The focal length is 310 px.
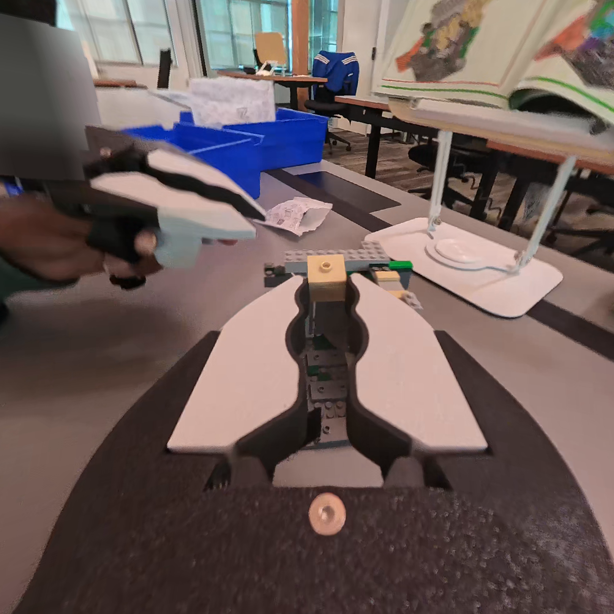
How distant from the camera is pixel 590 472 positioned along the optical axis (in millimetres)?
186

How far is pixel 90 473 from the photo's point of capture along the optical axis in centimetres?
6.2

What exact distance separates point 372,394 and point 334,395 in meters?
0.16

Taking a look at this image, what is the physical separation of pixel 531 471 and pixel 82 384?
0.28 metres

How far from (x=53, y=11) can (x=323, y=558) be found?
0.26m

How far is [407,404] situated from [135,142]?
9.96 inches

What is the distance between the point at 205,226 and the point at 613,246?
7.961 feet

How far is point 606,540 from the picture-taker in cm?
15.9

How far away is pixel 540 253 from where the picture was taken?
421mm

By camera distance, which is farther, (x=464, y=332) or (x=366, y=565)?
(x=464, y=332)

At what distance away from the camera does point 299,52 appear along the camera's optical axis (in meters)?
3.86

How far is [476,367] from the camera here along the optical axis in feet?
0.26

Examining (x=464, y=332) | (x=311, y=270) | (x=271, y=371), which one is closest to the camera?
(x=271, y=371)

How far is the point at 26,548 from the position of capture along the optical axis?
165 millimetres

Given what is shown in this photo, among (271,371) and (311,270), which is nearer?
(271,371)

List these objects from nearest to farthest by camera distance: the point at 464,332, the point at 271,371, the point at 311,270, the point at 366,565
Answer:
the point at 366,565 < the point at 271,371 < the point at 311,270 < the point at 464,332

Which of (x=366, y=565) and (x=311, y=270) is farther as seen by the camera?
(x=311, y=270)

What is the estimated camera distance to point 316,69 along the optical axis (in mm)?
3907

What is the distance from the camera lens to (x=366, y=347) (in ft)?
0.29

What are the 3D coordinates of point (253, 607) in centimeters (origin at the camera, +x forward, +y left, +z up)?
(4.2, 0.7, -4.0)

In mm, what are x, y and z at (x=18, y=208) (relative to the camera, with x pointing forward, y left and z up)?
(210, 185, 64)

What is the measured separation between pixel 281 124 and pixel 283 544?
0.76 metres

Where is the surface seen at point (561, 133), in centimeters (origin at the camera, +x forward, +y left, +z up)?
(24.0, -21.6, 14.6)
